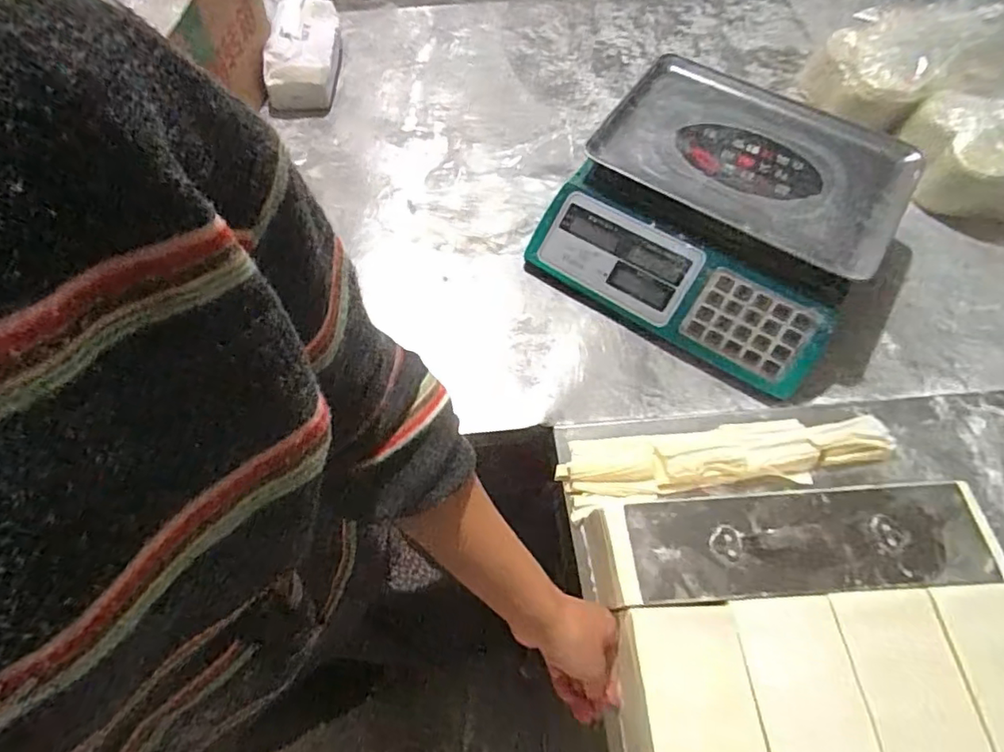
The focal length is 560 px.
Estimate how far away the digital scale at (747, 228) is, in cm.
70.0
